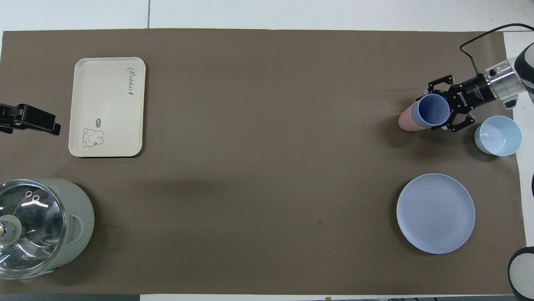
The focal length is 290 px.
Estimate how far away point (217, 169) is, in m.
0.851
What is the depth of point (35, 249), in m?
0.734
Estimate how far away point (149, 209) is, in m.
0.838
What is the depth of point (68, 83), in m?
0.884
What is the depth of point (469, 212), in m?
0.820
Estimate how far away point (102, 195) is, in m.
0.841
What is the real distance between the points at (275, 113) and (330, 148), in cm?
19.9
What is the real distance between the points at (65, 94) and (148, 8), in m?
0.370
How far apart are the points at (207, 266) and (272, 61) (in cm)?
64.0
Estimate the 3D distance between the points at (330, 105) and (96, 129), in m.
0.712
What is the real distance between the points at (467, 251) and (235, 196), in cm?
68.4
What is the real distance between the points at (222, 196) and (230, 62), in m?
0.413
